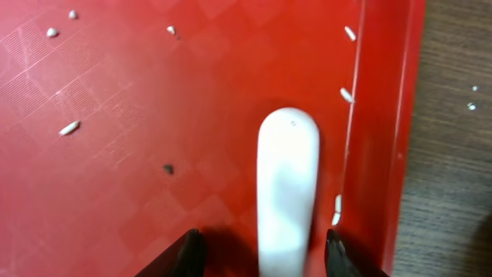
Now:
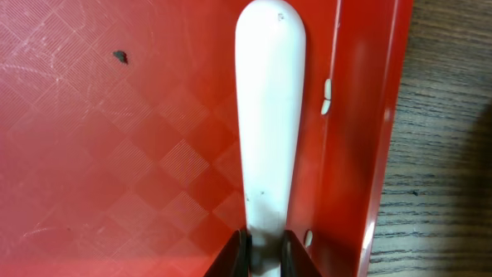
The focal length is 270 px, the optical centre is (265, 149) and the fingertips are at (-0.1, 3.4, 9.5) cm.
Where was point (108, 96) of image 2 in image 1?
[153, 200]
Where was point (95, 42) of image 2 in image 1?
[152, 157]
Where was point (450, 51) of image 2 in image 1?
[443, 174]
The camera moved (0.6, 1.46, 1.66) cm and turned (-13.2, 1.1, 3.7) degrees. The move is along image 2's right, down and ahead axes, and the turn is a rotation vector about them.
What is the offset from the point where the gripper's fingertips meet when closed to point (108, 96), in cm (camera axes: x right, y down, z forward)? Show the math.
In image 1: (153, 200)
Lens distortion: small
Corrected for the turn = (153, 200) rotated by (13.2, -1.1, -3.7) degrees = (151, 145)
Disparity in y = 145 - 96 = 49 px
Pixels from centre = 145 - 149 = -4 px
Depth = (focal length * move down - pixels from centre * move ahead) / disparity = (270 * 1.46 - (-4) * 1.66) / 49 = (394.2 - (-6.64)) / 49 = 400.84 / 49 = 8.2 cm
Right of the camera = (x - centre x) * depth / focal length = (108 - 265) * 8.2 / 270 = -4.8 cm
Down from the camera = (y - centre y) * depth / focal length = (96 - 149) * 8.2 / 270 = -1.6 cm
From the fingertips = (right, down, depth) - fingertips = (-4.8, -1.6, 8.2) - (-0.1, 3.4, 9.5) = (-4.7, -5.0, -1.3) cm
Between the fingers? no
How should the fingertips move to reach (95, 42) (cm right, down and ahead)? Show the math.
In image 1: (152, 157)
Lens distortion: small
Corrected for the turn = (152, 157) rotated by (13.2, -1.1, -3.7) degrees = (143, 102)
Disparity in y = 102 - 42 = 60 px
Pixels from centre = 102 - 149 = -47 px
Depth = (focal length * move down - pixels from centre * move ahead) / disparity = (270 * 1.46 - (-47) * 1.66) / 60 = (394.2 - (-78.02)) / 60 = 472.22 / 60 = 7.9 cm
Right of the camera = (x - centre x) * depth / focal length = (95 - 265) * 7.9 / 270 = -5.0 cm
Down from the camera = (y - centre y) * depth / focal length = (42 - 149) * 7.9 / 270 = -3.1 cm
From the fingertips = (right, down, depth) - fingertips = (-5.0, -3.1, 7.9) - (-0.1, 3.4, 9.5) = (-4.9, -6.5, -1.6) cm
Between the fingers? no
